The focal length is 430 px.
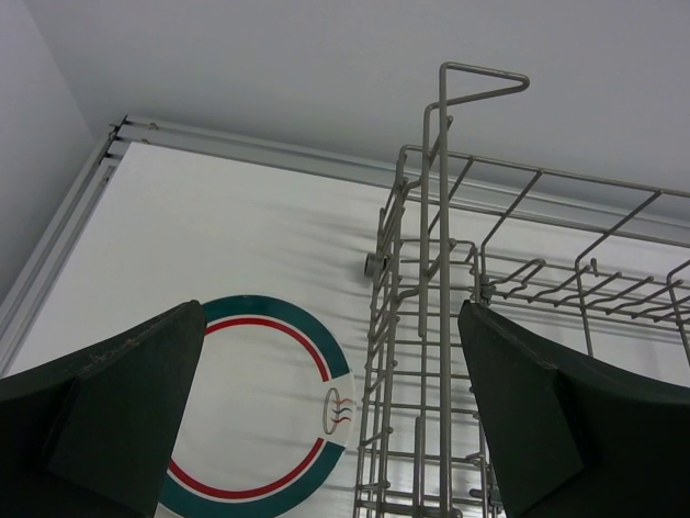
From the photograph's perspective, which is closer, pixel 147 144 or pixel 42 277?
pixel 42 277

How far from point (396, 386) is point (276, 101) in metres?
0.364

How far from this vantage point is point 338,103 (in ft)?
1.716

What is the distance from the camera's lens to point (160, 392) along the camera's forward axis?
0.115 m

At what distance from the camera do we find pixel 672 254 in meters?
0.547

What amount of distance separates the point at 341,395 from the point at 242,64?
15.02 inches

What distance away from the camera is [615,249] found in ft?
1.761

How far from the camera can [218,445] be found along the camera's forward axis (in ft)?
1.222

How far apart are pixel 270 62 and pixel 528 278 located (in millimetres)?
376

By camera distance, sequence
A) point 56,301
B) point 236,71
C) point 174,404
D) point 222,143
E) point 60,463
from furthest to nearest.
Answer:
point 222,143 → point 236,71 → point 56,301 → point 174,404 → point 60,463

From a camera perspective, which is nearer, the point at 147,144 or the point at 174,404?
the point at 174,404

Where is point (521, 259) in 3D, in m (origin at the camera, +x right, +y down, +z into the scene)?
(0.208, 0.001, 0.504)

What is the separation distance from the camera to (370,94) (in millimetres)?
507

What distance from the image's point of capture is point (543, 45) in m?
0.433

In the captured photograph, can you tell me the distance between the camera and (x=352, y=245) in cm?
49.4

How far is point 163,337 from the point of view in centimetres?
11.7

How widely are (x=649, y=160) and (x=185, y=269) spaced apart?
1.890ft

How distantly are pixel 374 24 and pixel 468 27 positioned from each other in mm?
95

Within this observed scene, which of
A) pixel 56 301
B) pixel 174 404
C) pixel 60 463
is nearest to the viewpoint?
pixel 60 463

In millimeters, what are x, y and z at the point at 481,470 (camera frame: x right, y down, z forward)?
(121, 188, 378)

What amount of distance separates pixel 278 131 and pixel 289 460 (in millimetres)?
398

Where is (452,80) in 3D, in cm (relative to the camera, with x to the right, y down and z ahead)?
(12.0, -20.0, 47.8)
